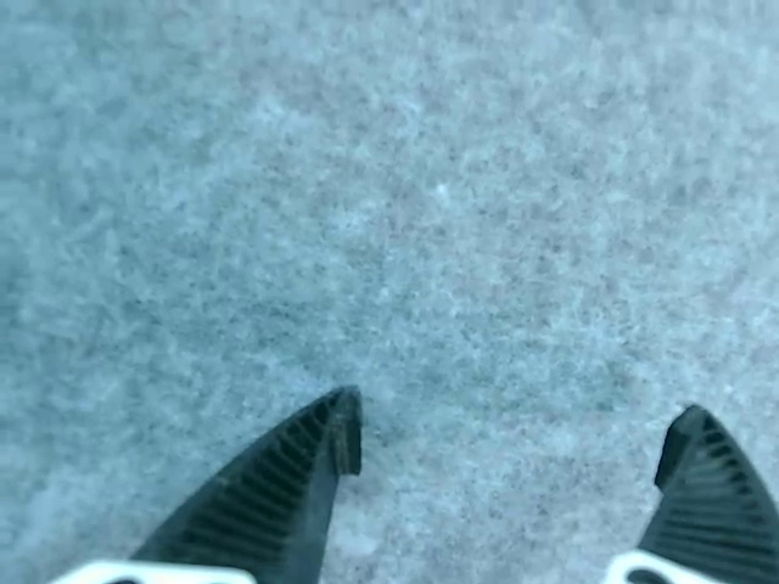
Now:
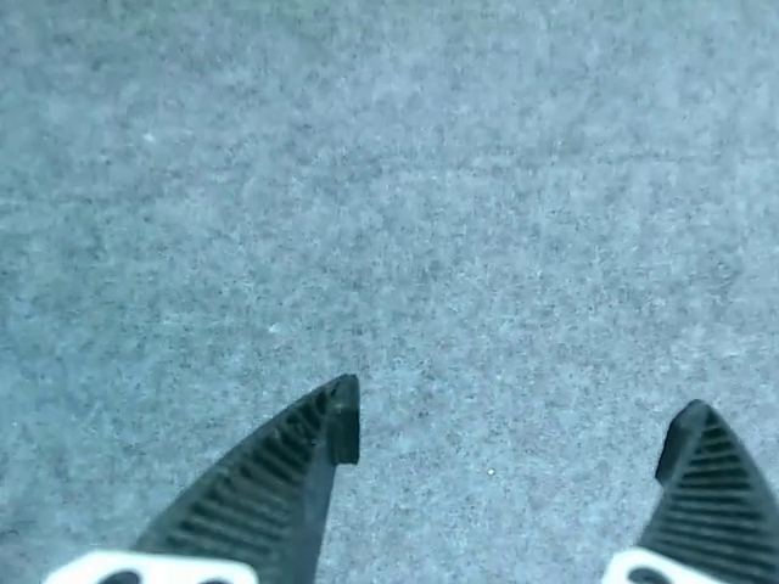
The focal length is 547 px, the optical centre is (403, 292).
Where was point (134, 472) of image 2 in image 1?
[133, 349]
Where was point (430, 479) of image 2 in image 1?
[579, 508]
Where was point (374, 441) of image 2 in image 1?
[518, 423]
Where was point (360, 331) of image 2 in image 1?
[557, 248]
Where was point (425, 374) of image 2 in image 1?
[628, 349]
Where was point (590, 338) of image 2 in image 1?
out of view
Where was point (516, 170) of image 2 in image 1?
out of view
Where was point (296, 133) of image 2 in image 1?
out of view
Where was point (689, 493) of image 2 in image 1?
on the gripper
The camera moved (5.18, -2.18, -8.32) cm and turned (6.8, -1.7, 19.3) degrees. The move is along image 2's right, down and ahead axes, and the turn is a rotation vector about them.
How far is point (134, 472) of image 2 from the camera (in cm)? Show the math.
In image 1: (133, 349)
Lens distortion: small
Without the rotation = (133, 349) rotated by (-6.8, 1.7, -19.3) degrees = (190, 499)
Parallax in x = 190 − 134 = 56 px
Pixels from centre = 190 − 403 = -213 px
Depth = (focal length × move right − pixels from centre × move ahead) ÷ parallax = (547 × 5.18 − (-213) × (-8.32)) ÷ 56 = (2833.46 − 1772.16) ÷ 56 = 1061.3 ÷ 56 = 19.0 cm
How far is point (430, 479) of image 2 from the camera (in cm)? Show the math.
In image 1: (579, 508)
Lens distortion: small
Without the rotation = (579, 508) rotated by (-6.8, 1.7, -19.3) degrees = (683, 510)
Parallax in x = 683 − 430 = 253 px
Pixels from centre = 683 − 403 = 280 px
Depth = (focal length × move right − pixels from centre × move ahead) ÷ parallax = (547 × 5.18 − 280 × (-8.32)) ÷ 253 = (2833.46 − (-2329.6)) ÷ 253 = 5163.06 ÷ 253 = 20.4 cm
